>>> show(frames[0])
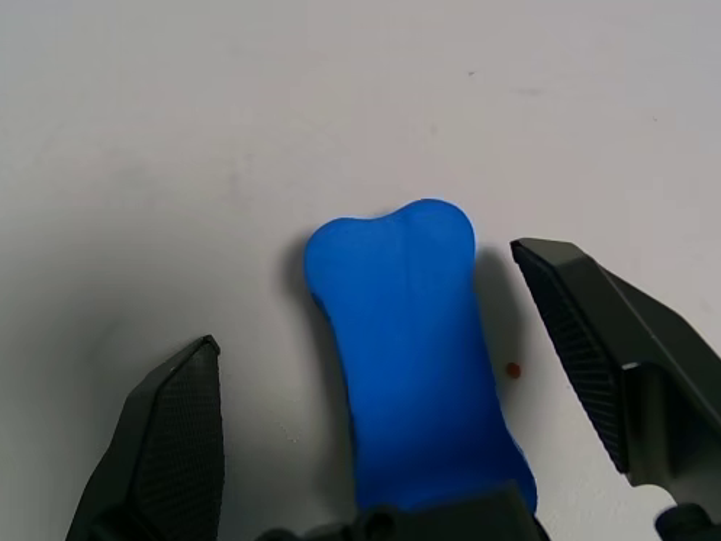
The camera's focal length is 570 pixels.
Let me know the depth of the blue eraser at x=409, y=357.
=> Approximately 5.1 in
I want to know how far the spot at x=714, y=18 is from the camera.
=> Approximately 7.2 in
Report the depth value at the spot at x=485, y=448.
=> Approximately 4.9 in
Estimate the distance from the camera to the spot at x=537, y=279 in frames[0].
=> Approximately 4.5 in
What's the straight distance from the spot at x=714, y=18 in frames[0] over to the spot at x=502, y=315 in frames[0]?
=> Approximately 4.7 in
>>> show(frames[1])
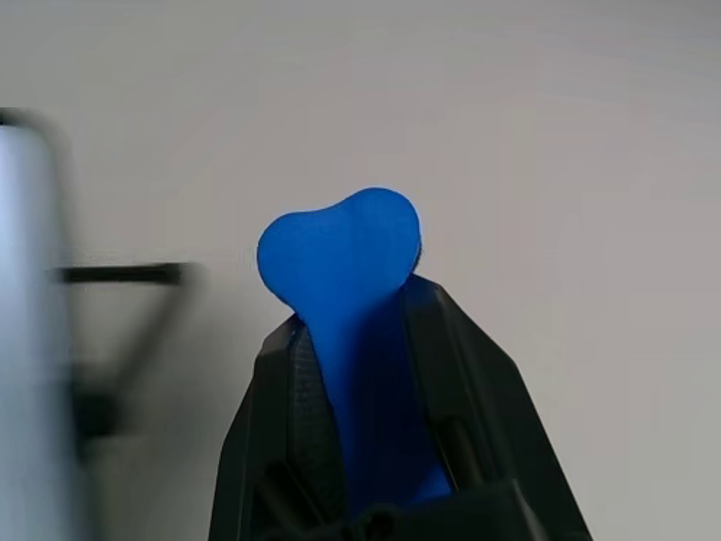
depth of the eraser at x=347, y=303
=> Approximately 5.0 in
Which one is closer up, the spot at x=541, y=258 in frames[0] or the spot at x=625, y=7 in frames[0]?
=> The spot at x=541, y=258 in frames[0]
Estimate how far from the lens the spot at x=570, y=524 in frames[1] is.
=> Approximately 3.0 in
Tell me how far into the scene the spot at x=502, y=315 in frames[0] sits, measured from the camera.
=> Approximately 6.3 in
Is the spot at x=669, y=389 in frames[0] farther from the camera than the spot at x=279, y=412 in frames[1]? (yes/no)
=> No
